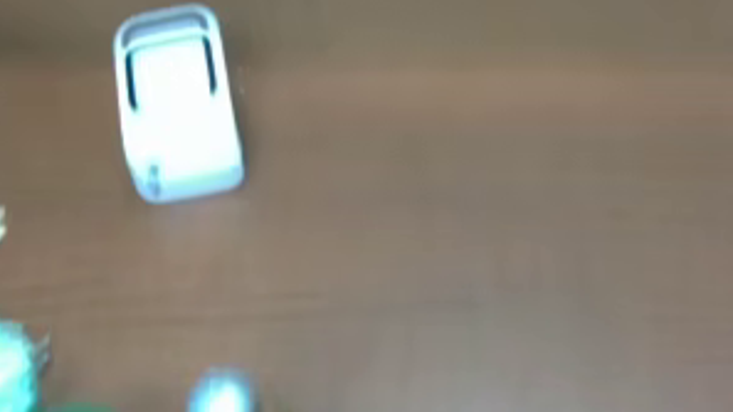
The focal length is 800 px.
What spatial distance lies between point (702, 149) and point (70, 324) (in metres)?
0.498

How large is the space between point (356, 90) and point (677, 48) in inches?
10.98

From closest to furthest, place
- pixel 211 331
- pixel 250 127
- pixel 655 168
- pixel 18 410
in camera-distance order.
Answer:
1. pixel 18 410
2. pixel 211 331
3. pixel 655 168
4. pixel 250 127

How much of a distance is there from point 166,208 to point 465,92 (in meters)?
0.274

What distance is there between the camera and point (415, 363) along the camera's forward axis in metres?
0.536

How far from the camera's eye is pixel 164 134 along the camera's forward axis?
61.6 cm

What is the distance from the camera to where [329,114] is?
0.700m

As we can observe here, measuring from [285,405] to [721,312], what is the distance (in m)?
0.292

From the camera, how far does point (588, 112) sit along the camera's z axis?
0.671 meters

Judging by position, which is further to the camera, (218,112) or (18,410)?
(218,112)

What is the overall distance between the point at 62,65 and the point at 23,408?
0.414 metres

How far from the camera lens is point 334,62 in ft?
2.444

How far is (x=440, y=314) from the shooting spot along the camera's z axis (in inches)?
22.02

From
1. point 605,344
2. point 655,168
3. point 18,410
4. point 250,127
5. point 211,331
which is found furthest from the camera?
point 250,127

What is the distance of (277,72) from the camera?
745mm

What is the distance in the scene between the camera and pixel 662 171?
623mm

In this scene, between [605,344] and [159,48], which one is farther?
[159,48]

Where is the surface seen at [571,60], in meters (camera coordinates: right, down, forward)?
(0.180, -0.129, 0.714)

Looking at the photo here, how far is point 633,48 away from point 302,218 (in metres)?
0.327

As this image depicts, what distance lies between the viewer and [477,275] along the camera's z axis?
576mm

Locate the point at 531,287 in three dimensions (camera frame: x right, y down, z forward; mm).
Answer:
(114, 56, 566)

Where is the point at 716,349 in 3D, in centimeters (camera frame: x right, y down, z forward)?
(22.1, 9.0, 52.3)

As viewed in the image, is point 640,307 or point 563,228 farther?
point 563,228
